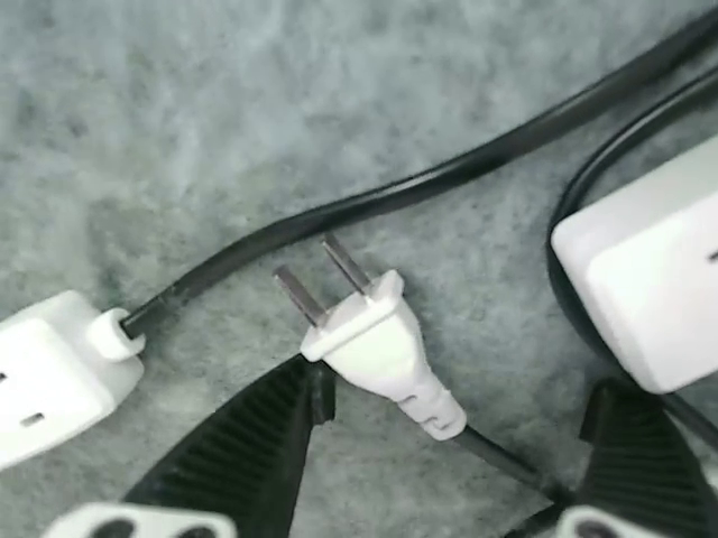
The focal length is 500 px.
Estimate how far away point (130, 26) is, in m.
0.086
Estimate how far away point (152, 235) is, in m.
0.104
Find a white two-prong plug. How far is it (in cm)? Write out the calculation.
Pixel: (367, 336)
Opposite edges: (329, 365), (418, 324)
Span in pixels = sqrt((418 - 329)^2 + (365 - 324)^2) = 98 px
Actual span ≈ 2.0 cm
Depth = focal length * actual span / span in pixels = 500 * 2.0 / 98 = 10.2 cm
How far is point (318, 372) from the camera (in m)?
0.107
